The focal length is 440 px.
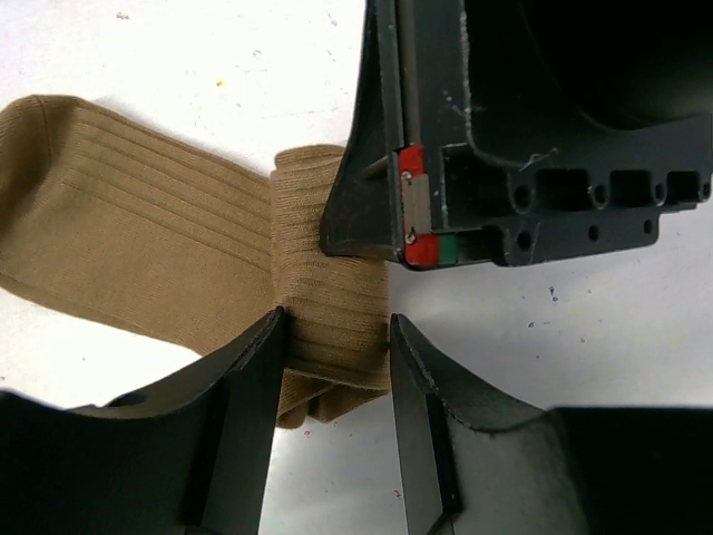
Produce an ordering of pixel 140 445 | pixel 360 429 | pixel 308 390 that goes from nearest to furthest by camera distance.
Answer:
pixel 140 445
pixel 308 390
pixel 360 429

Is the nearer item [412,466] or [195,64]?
[412,466]

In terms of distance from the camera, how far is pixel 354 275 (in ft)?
0.51

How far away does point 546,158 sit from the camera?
0.07 metres

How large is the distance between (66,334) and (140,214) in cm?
6.0

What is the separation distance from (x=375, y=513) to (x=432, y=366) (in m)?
0.11

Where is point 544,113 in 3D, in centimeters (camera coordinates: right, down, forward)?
(2.9, -2.4, 6.6)

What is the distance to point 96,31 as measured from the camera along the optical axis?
0.648 ft

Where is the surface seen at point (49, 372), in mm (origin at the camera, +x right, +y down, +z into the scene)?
(-128, 43, 180)

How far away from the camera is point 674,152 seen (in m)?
0.09

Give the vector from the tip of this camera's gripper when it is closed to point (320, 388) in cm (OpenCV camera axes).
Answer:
(-0.7, 2.5, 0.9)

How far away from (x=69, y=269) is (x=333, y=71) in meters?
0.14

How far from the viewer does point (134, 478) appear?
5.5 cm

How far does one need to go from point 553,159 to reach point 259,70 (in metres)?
0.16

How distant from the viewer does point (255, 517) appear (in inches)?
4.26

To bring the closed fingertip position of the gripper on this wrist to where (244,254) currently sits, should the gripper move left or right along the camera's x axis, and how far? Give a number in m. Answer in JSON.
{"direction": "left", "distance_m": 0.040}

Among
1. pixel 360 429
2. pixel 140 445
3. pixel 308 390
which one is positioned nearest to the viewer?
pixel 140 445

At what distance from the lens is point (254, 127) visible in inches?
7.56

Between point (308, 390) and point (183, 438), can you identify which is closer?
point (183, 438)

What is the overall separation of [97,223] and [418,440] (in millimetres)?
167

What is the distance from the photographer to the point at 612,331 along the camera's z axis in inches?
7.12

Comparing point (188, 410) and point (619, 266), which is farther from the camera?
point (619, 266)

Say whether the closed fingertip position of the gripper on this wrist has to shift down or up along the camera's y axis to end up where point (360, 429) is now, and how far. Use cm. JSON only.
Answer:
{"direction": "down", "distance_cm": 4.7}

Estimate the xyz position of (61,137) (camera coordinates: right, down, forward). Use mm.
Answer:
(-125, -56, 183)

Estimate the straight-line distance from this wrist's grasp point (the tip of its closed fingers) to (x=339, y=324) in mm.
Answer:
2

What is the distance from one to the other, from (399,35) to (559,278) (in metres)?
0.14

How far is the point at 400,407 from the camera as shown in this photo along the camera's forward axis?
11.4 cm
